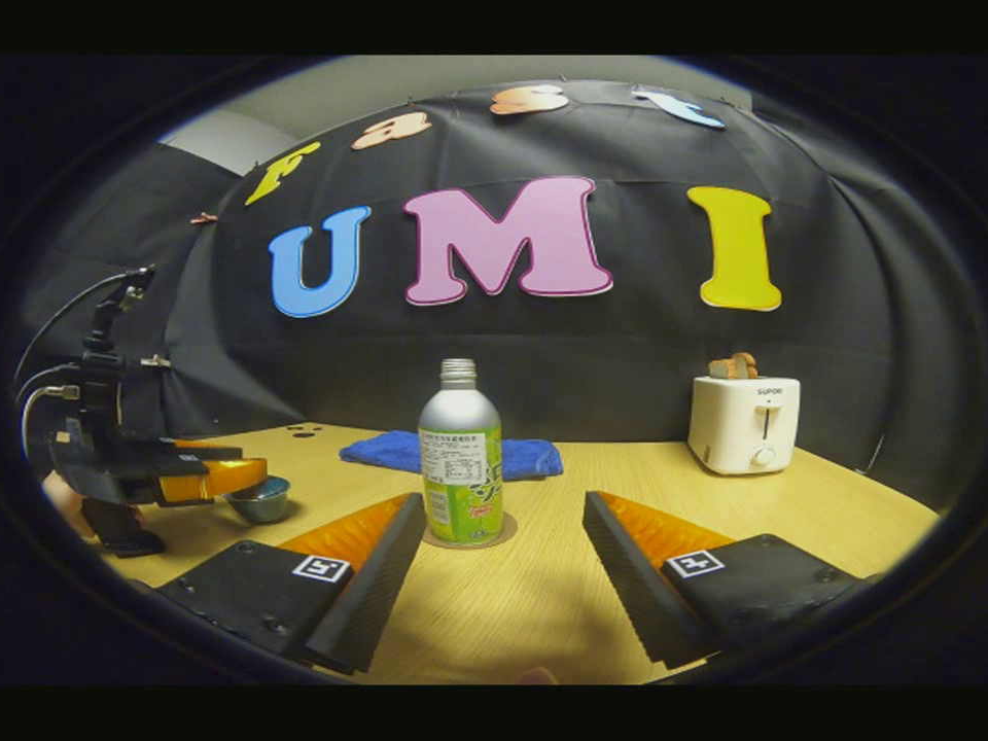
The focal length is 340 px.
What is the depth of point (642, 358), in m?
0.513
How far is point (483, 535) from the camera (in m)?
0.252
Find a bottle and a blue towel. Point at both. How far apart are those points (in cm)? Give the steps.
Bottle: pixel (459, 415), depth: about 24.6 cm
Blue towel: pixel (527, 454), depth: about 47.5 cm
Offset in the image plane: about 10.4 cm
Depth offset = 47.5 - 24.6 = 22.9 cm
Total distance = sqrt(offset in the image plane^2 + depth offset^2) = sqrt(10.4^2 + 22.9^2) = 25.2 cm
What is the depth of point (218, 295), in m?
0.699
